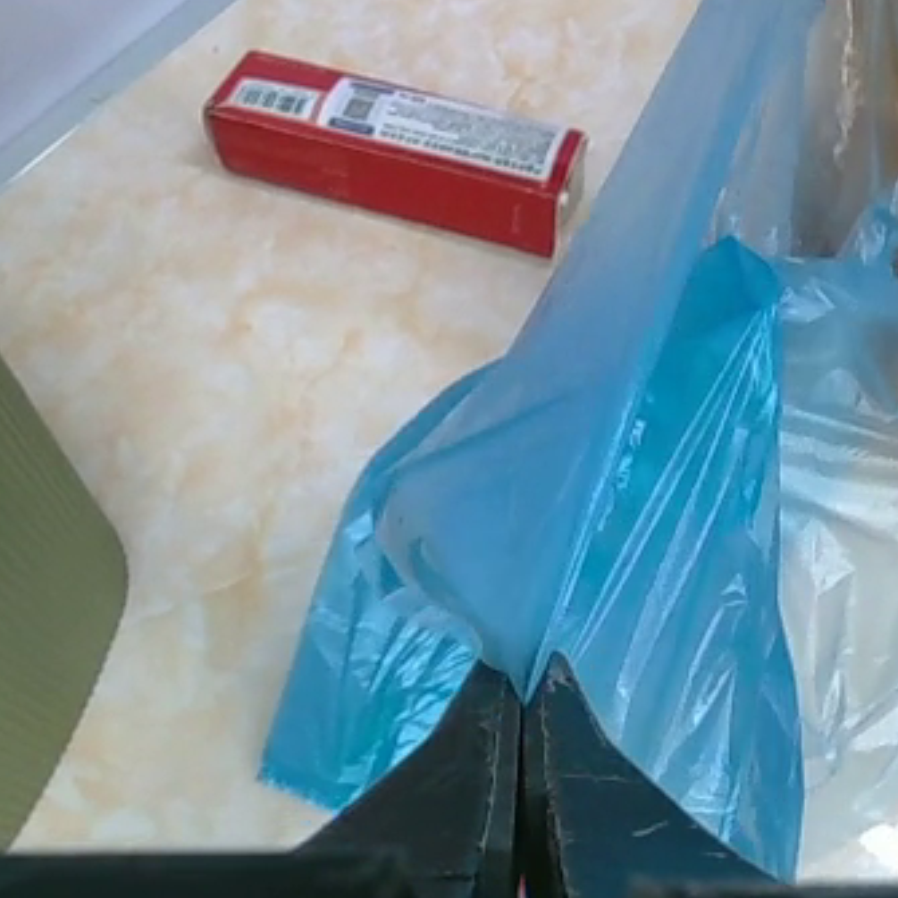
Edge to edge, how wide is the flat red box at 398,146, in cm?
6.1 centimetres
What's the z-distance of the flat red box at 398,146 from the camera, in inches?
20.0 inches
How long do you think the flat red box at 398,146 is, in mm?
192 millimetres
